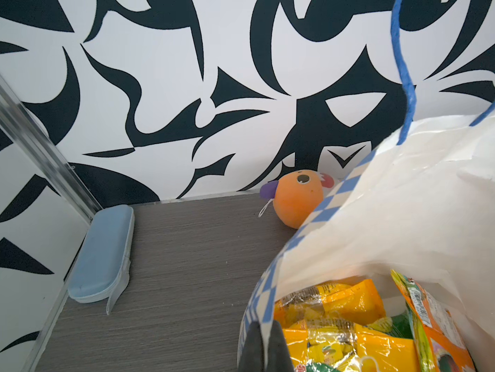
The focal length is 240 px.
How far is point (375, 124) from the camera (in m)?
0.492
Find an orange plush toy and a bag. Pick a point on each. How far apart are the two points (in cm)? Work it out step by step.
Orange plush toy: at (295, 194), depth ~ 39.0 cm
Bag: at (463, 208), depth ~ 21.1 cm
Gap across the image ~ 12.6 cm
Depth gap = 39.0 - 21.1 = 17.9 cm
Straight-line distance = sqrt(gap across the image**2 + depth gap**2) = sqrt(12.6**2 + 17.9**2) = 21.9 cm
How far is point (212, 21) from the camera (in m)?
0.351
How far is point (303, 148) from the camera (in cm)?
51.2
